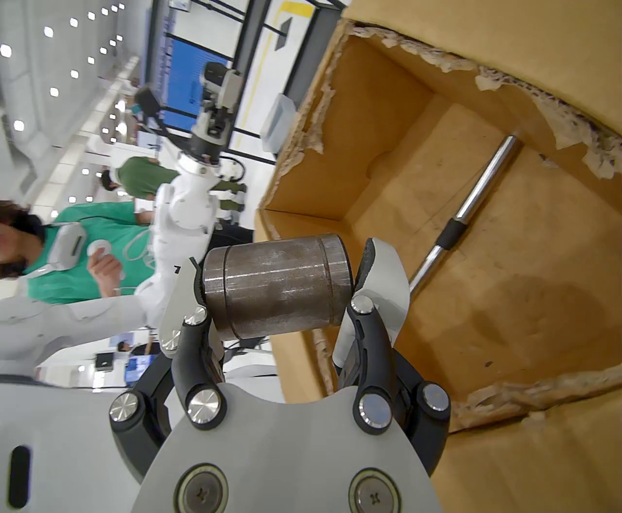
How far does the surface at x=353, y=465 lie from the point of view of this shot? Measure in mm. 50 mm
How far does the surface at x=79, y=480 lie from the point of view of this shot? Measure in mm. 266 mm
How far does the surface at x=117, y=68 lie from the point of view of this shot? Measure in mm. 4408 mm
